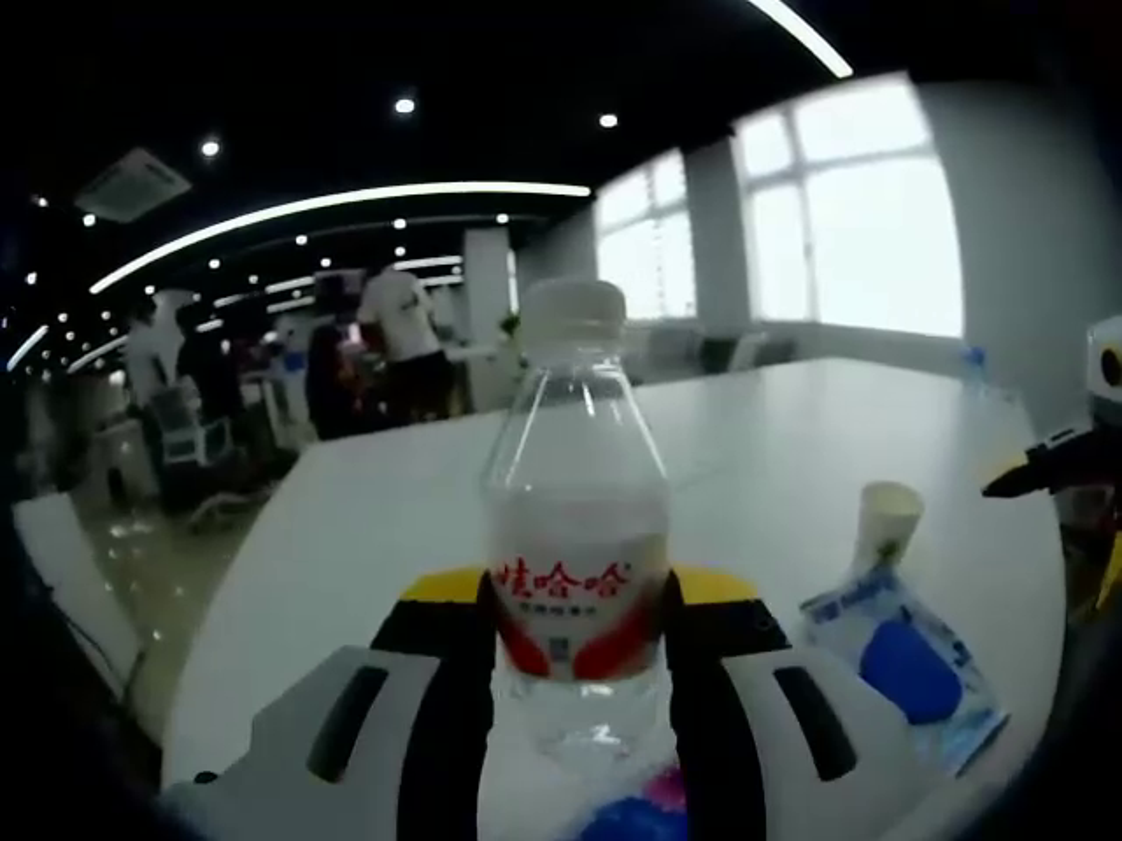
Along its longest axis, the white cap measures 3 centimetres.
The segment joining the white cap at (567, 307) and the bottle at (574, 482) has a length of 4 centimetres.
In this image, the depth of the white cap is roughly 9 centimetres.
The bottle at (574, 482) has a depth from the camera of 9 centimetres.
